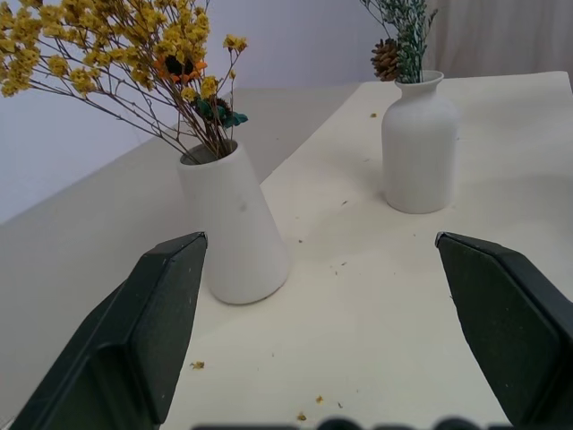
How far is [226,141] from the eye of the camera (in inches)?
10.75

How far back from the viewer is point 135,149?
736 mm

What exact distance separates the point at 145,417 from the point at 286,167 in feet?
1.59

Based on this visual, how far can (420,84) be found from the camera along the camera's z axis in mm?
328

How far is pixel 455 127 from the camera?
349mm

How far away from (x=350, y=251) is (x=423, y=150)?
12.2 cm

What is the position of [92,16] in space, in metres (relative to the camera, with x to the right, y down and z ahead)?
(-0.117, -0.120, 0.210)

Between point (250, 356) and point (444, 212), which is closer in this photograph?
point (250, 356)

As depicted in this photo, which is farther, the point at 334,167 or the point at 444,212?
the point at 334,167

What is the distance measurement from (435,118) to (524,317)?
0.30 m

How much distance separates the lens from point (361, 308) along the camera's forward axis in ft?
0.97

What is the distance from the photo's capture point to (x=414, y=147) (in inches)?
13.61

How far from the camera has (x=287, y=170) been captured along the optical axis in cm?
52.8

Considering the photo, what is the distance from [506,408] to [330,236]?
0.31 meters

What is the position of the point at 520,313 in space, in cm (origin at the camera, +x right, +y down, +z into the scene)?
(4.5, 1.9, 6.8)

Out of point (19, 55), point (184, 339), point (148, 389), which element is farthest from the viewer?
point (19, 55)

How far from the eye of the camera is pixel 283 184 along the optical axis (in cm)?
49.6

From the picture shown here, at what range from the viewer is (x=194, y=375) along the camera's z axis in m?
0.27

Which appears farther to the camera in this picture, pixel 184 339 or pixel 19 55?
pixel 19 55

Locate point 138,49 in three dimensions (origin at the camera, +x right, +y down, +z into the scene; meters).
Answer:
(-0.092, -0.103, 0.217)

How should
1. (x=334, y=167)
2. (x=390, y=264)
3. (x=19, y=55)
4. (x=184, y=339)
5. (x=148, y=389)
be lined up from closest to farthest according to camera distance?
(x=148, y=389), (x=184, y=339), (x=19, y=55), (x=390, y=264), (x=334, y=167)

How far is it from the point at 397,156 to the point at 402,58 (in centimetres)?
9.3

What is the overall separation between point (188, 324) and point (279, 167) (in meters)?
0.47
